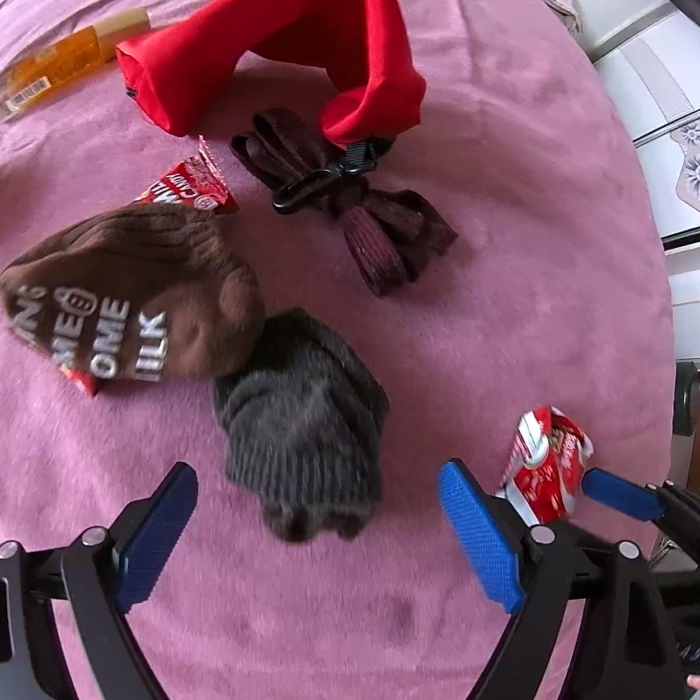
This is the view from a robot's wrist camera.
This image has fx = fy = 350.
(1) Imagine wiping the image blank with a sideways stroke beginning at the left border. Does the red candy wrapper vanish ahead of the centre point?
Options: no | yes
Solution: yes
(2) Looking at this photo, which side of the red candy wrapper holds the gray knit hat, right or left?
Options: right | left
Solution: right
